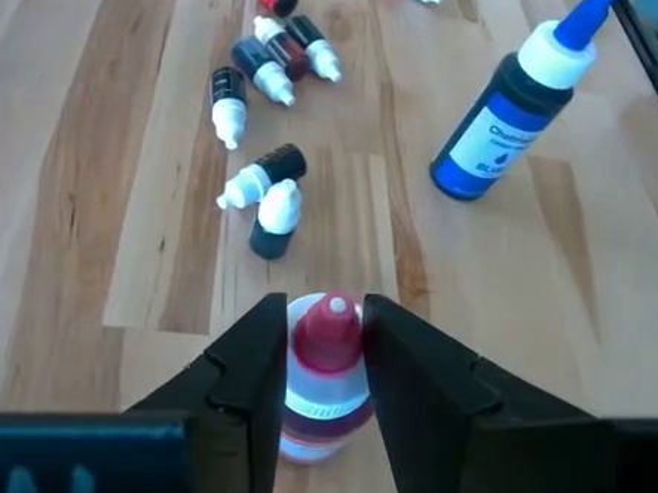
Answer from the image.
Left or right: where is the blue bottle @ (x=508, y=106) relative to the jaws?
Right, I think.

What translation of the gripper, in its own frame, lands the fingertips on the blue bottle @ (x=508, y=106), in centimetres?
Move 8.8 cm right, 3.7 cm up and 12.6 cm forward.

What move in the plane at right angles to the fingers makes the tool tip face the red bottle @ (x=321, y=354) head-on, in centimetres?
That's 0.3 cm left and 0.4 cm down.

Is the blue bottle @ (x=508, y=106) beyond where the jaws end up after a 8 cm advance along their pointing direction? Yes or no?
yes

